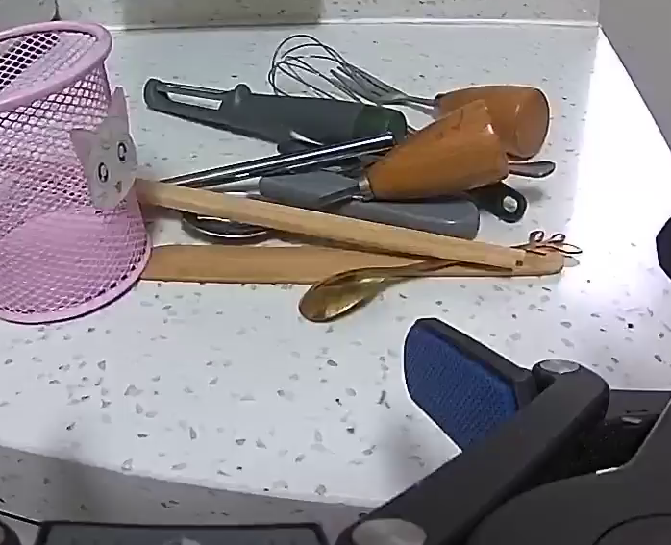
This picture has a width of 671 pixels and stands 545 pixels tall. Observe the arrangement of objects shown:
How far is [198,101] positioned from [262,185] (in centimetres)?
12.7

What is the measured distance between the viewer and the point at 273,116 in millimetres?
366

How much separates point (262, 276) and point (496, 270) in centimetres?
9.3

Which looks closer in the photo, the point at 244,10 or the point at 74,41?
the point at 74,41

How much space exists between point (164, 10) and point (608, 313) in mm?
423

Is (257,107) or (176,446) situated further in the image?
(257,107)

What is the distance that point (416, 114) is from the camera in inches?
15.71

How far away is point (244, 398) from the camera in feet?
0.789

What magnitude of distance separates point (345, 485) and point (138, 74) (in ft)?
1.145

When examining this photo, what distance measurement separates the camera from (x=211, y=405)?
0.238 metres

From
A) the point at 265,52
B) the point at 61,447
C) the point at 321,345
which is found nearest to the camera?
the point at 61,447

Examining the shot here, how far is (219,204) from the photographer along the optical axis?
12.04 inches

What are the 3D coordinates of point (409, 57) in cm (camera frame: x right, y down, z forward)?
(5.2, -14.1, 46.3)

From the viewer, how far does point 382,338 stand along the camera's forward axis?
0.857ft

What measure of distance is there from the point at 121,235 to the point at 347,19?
0.320m

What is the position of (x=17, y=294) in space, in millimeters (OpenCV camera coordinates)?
(-122, 11, 260)

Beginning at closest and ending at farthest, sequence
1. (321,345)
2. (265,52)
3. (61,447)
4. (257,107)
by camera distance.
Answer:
(61,447) < (321,345) < (257,107) < (265,52)

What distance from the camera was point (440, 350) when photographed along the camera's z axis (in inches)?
5.56

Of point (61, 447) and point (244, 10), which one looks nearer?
point (61, 447)

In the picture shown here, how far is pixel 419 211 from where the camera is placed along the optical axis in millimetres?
300

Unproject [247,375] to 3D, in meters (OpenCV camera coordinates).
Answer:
(-0.030, 0.036, 0.249)

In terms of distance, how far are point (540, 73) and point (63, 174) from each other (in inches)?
12.27

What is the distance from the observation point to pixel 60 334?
10.43 inches
